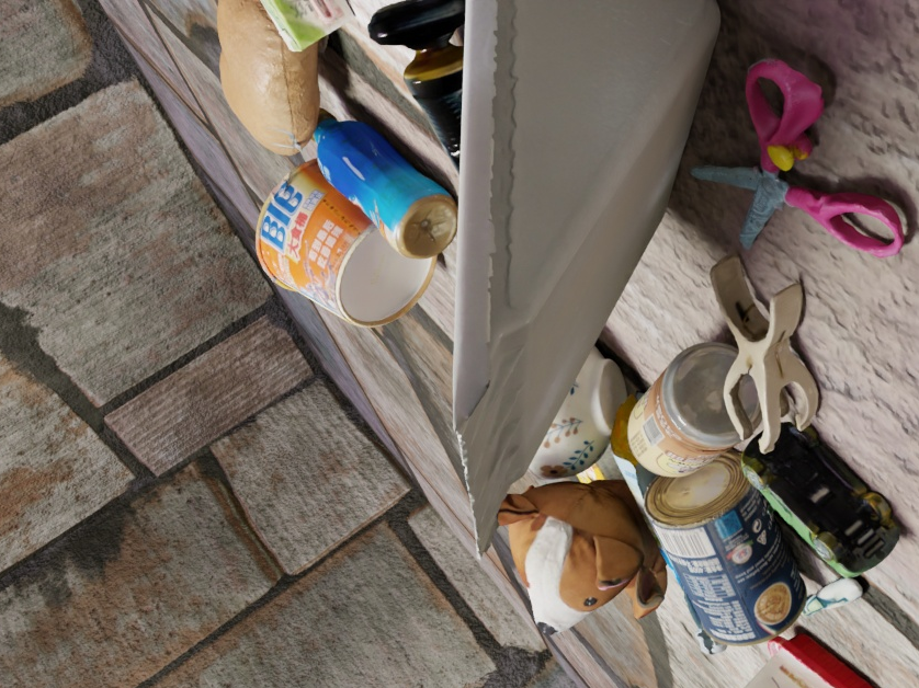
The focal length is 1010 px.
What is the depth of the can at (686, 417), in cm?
58.8
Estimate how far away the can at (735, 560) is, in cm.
65.6
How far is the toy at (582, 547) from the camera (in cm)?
75.8
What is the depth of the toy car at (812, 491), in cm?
53.0
